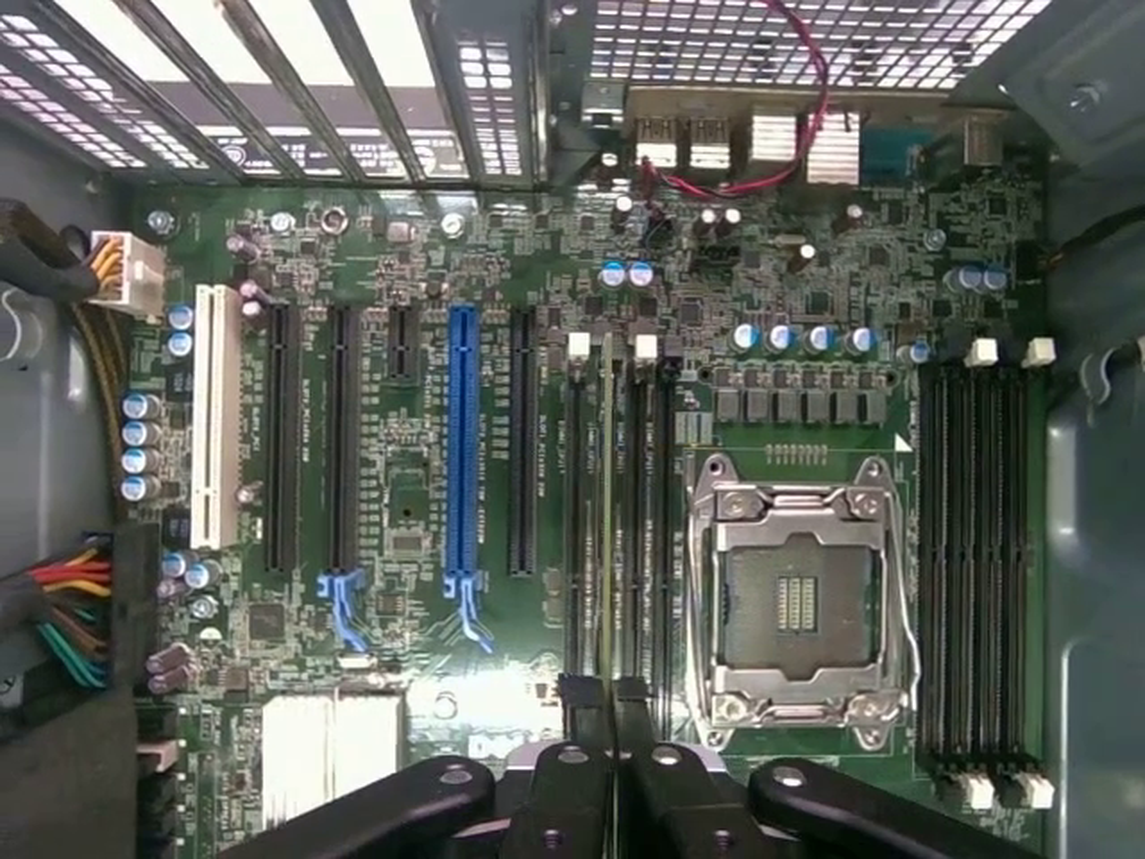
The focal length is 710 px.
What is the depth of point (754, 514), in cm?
24.4
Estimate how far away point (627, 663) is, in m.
0.242
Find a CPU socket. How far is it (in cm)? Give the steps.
Location: (797, 616)
Edge pixels: (800, 724), (803, 483)
Span in pixels = √((803 - 800)² + (724 - 483)²) = 241 px
Actual span ≈ 8.3 cm
Depth = focal length × actual span / span in pixels = 710 × 8.3 / 241 = 24.5 cm
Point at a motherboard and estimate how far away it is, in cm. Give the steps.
Location: (478, 448)
Edge pixels: (135, 517), (1031, 505)
Span in pixels = √((1031 - 135)² + (517 - 505)²) = 896 px
Actual span ≈ 31.1 cm
Depth = focal length × actual span / span in pixels = 710 × 31.1 / 896 = 24.6 cm
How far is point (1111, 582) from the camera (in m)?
0.224
